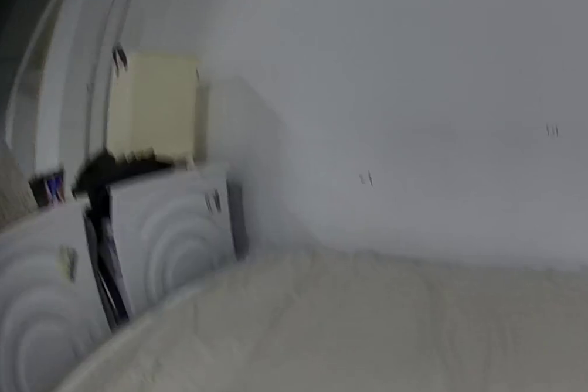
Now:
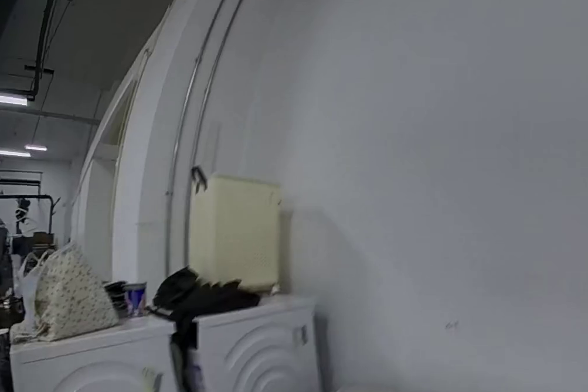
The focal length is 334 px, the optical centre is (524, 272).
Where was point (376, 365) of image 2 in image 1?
[289, 228]
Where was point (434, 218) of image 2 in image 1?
[352, 68]
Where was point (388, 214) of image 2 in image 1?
[306, 68]
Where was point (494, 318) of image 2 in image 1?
[407, 167]
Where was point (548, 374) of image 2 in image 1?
[461, 226]
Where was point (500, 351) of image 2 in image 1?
[412, 203]
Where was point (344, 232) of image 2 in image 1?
[261, 92]
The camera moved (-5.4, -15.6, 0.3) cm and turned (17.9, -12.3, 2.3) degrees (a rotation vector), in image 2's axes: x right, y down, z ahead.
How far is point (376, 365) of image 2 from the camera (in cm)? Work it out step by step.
Same point in image 1: (289, 228)
Lens distortion: too large to triangulate
Estimated depth ≈ 128.6 cm
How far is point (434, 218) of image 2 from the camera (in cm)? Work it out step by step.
Same point in image 1: (352, 68)
Lens distortion: too large to triangulate
Estimated depth ≈ 120.8 cm
